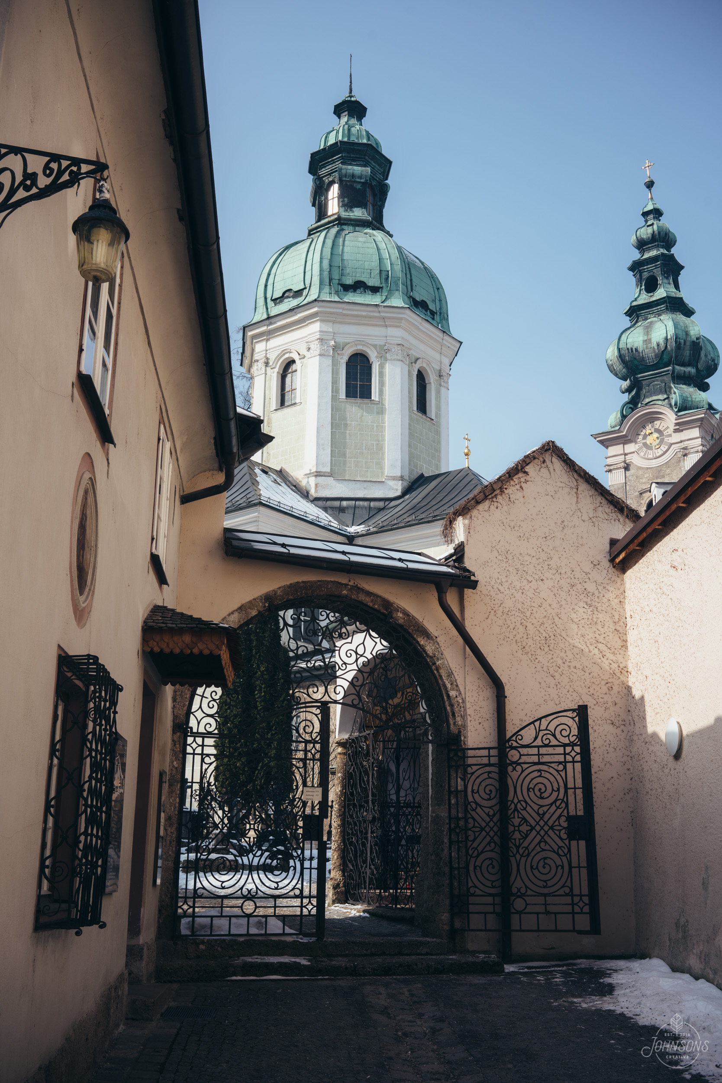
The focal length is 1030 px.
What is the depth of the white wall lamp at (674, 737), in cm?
894.5
